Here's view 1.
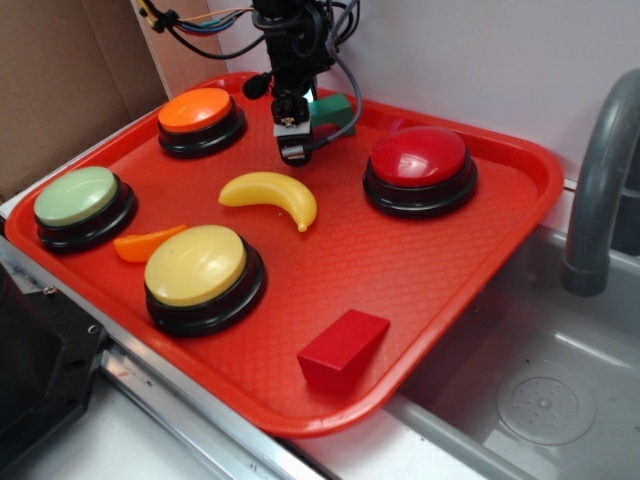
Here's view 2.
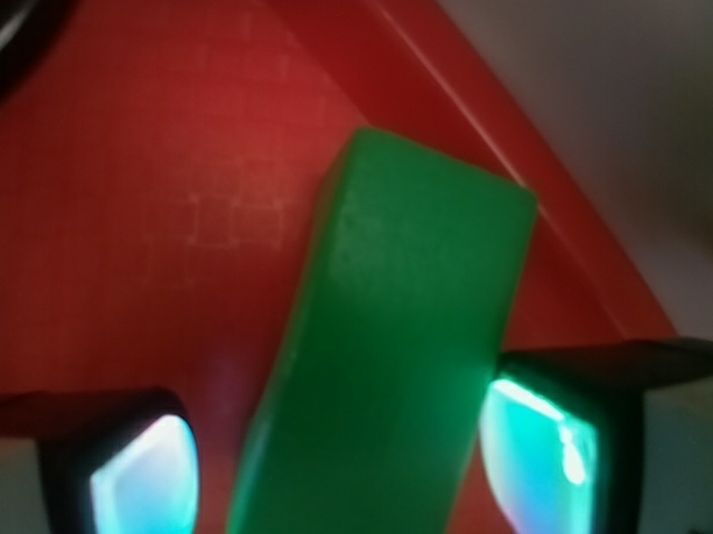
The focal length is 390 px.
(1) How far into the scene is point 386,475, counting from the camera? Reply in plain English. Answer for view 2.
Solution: The camera is 0.070 metres from point 386,475.
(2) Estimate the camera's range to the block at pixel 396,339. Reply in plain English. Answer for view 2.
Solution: It's 0.070 metres away.
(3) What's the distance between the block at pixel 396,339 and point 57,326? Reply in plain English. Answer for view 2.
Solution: I'd say 0.073 metres.
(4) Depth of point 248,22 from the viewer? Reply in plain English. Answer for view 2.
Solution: I'd estimate 0.087 metres.
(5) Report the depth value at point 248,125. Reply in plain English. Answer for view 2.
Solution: Maybe 0.087 metres.
